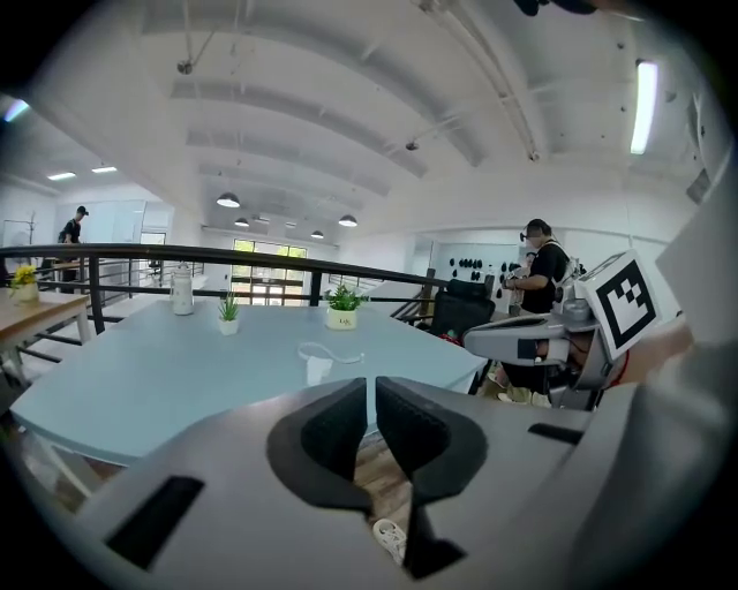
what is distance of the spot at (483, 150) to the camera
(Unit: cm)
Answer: 242.2 centimeters.
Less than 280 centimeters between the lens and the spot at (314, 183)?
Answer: No.
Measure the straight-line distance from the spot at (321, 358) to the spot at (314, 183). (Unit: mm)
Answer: 5328 millimeters.
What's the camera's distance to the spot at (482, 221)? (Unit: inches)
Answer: 116.8 inches.
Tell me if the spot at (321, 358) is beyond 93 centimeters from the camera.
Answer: No.
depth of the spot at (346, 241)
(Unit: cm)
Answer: 648.6 centimeters.
